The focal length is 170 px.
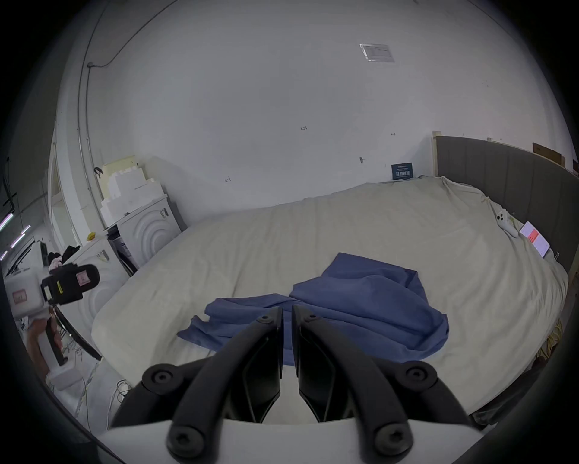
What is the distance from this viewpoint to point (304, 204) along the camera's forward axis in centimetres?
99.8

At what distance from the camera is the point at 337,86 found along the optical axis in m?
0.828

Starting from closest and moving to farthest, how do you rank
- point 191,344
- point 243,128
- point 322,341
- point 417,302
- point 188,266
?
point 322,341 → point 417,302 → point 191,344 → point 188,266 → point 243,128

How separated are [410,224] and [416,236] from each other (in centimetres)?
8.2

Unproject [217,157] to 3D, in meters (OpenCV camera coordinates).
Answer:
(-0.548, -0.568, 1.158)

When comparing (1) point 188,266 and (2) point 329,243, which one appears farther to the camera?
(1) point 188,266

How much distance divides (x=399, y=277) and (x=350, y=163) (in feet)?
3.055

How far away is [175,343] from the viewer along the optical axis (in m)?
0.331

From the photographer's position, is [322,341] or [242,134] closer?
[322,341]

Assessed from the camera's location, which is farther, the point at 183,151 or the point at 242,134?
the point at 183,151

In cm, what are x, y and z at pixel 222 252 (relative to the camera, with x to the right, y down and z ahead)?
(-29.9, 8.9, 72.2)

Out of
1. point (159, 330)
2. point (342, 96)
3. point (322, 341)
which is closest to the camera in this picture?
point (322, 341)

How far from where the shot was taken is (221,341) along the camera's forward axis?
0.319 m

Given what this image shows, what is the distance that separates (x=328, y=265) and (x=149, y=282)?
0.829 m

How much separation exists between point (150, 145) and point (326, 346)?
1916mm

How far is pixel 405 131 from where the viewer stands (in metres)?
0.885

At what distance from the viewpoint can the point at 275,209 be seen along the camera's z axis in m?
1.069

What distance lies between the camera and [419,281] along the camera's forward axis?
0.320 m

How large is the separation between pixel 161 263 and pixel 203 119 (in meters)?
1.069

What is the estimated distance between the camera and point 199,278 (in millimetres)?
578

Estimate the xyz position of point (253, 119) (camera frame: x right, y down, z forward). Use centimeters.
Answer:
(-25.3, -78.1, 100.4)

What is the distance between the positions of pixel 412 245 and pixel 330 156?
33.03 inches

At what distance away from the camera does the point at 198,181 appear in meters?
1.264
